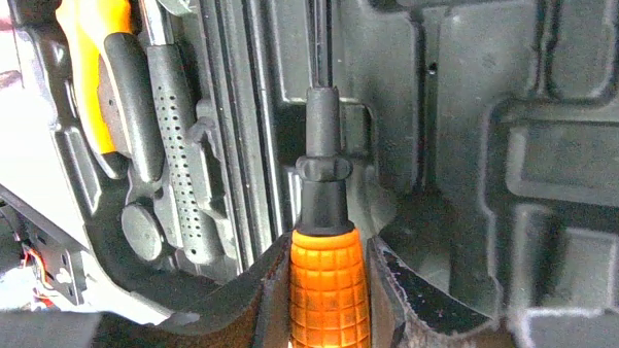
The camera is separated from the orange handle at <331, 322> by 11.7 cm.
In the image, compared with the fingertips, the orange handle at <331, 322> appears lower.
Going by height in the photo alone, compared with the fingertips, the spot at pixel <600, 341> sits lower.
